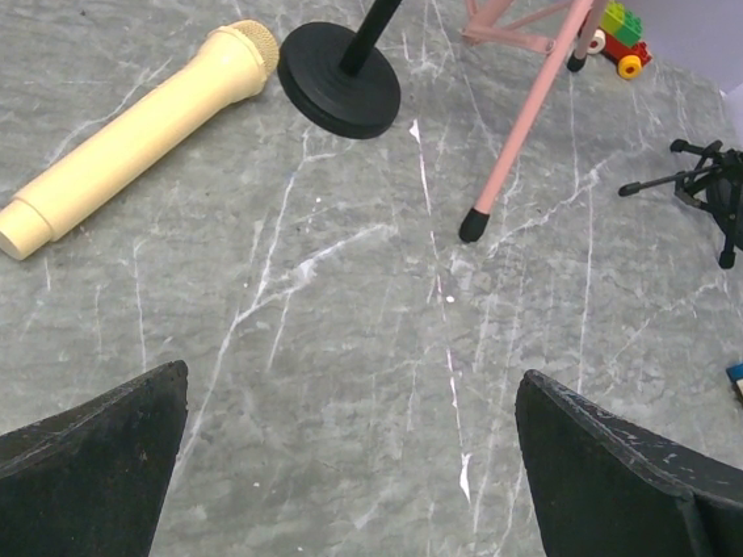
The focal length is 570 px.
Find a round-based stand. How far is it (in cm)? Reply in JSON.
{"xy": [345, 101], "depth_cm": 45.6}
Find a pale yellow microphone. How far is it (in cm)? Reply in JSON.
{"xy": [222, 78], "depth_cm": 37.9}
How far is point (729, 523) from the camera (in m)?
0.061
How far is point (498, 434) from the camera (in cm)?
42.3
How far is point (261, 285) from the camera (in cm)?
37.6
